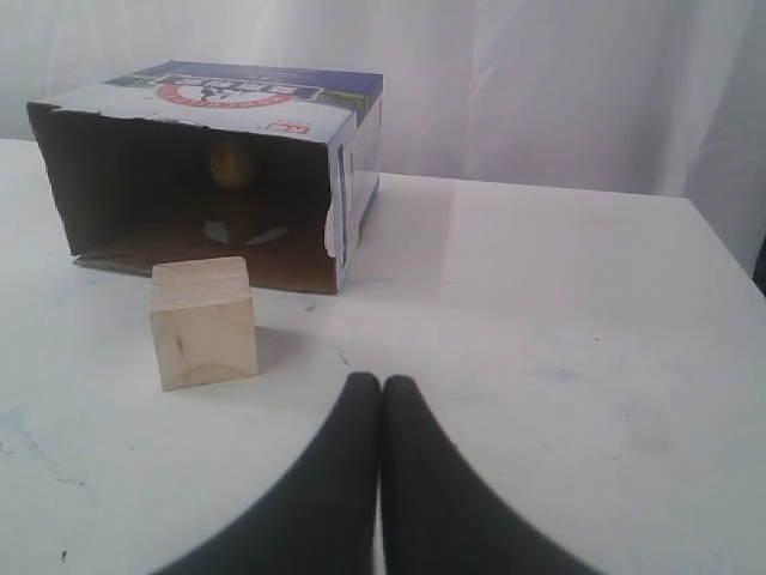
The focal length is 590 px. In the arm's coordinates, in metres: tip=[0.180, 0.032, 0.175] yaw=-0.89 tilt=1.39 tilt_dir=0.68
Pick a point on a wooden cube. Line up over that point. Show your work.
Wooden cube: at (205, 322)
Going straight down, the gripper lands: below the image
Error right in the image ≈ -0.108 m
Error up in the image ≈ 0.213 m
Image right, in the arm's axes = (cos(yaw), sin(yaw)) = (cos(-0.89), sin(-0.89)) = (0.629, -0.777)
Image up, in the arm's axes = (-sin(yaw), cos(yaw)) = (0.777, 0.629)
Move = error right × image right + error up × image up = -0.108 × (0.629, -0.777) + 0.213 × (0.777, 0.629) = (0.098, 0.218) m
New position = tip + move = (0.180, 0.032) + (0.098, 0.218) = (0.278, 0.250) m
Distance to move = √(0.098² + 0.218²) = 0.239 m
Lined up to begin with (within 0.02 m)? 0.239 ≥ 0.02, so no
